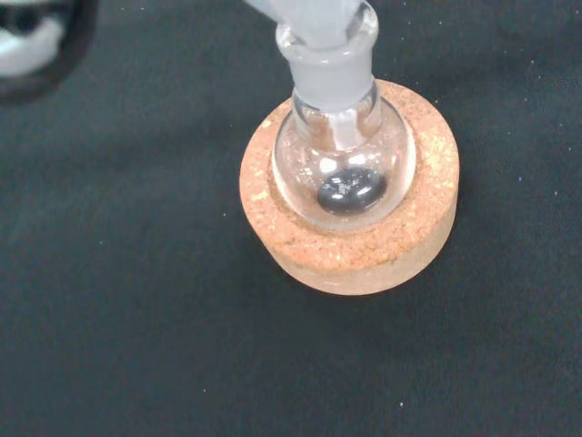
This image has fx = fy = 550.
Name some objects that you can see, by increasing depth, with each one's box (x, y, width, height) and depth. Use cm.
1. round cork ring: [240, 80, 219, 215], 17.9 cm
2. clear glass flask: [272, 3, 144, 227], 18.1 cm
3. shiny black round object: [317, 168, 70, 49], 18.6 cm

